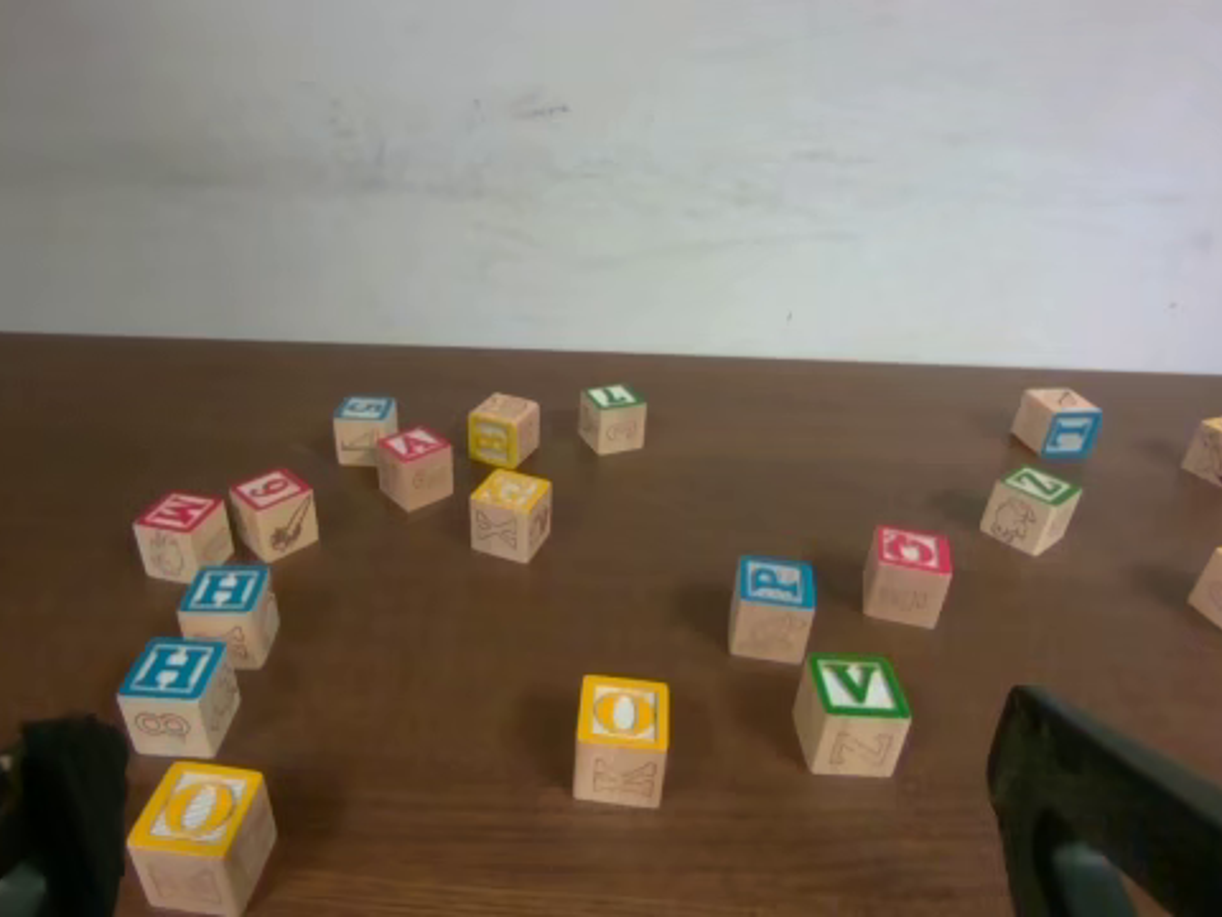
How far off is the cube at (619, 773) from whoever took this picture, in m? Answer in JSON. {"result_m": 0.282}
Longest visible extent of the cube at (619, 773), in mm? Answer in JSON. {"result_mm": 43}
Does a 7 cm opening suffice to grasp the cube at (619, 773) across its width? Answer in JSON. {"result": true}
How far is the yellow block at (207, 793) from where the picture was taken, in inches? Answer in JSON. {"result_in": 10.1}
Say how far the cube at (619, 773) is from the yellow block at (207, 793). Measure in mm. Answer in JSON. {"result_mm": 134}
